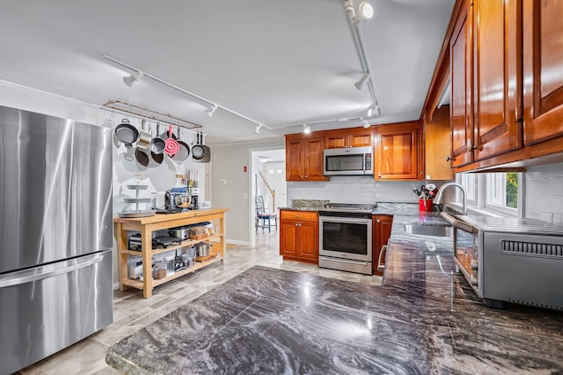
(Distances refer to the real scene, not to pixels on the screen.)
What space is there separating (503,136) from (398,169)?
124 inches

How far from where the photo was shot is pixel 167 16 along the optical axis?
1404 mm

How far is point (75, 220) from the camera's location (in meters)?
1.91

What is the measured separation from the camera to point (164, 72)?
2074mm

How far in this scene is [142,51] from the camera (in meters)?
1.76

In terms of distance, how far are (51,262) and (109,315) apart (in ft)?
2.38

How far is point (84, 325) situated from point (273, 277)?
194 cm

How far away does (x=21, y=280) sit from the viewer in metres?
1.61

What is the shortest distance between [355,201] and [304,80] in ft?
8.66

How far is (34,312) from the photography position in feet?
5.53

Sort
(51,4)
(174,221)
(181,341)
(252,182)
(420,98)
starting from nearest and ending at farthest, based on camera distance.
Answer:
(181,341)
(51,4)
(420,98)
(174,221)
(252,182)

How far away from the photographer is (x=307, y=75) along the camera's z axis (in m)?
2.15

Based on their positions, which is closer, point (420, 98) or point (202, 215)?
point (420, 98)

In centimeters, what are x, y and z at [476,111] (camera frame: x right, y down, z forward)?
(81, -32, 101)

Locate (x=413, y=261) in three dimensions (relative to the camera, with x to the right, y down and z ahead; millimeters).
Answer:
(746, 417, 1380)

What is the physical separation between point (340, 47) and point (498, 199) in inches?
73.0

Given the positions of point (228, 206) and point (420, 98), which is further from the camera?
point (228, 206)

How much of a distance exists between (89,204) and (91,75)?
3.73 feet

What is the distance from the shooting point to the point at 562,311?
79cm

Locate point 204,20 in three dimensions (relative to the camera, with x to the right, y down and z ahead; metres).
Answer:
(-0.46, -0.99, 1.44)

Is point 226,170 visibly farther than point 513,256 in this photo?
Yes

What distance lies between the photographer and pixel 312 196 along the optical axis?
466 cm

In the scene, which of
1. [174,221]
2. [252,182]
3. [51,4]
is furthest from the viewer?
[252,182]
